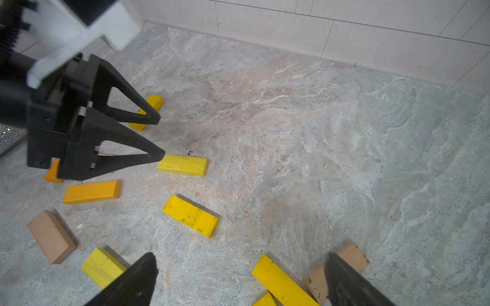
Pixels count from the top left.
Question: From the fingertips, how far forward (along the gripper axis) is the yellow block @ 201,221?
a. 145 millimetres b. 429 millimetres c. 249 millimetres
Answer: a. 145 millimetres

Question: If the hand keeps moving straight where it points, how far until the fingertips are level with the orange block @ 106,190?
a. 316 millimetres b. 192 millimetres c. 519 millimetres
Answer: b. 192 millimetres

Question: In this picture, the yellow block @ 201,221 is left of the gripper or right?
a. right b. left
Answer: b. left

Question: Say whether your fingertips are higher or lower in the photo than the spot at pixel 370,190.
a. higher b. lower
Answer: b. lower

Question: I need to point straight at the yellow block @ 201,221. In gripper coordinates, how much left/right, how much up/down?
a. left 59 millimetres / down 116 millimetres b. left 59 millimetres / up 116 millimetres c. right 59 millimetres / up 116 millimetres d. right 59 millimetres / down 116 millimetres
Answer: a. left 59 millimetres / down 116 millimetres

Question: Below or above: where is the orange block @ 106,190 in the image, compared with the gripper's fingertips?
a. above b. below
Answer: a. above

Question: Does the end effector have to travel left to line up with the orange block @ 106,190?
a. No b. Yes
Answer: b. Yes

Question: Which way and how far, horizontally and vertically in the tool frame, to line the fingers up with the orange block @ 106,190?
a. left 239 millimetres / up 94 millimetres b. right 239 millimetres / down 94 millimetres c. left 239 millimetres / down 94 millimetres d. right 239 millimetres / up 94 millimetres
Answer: c. left 239 millimetres / down 94 millimetres

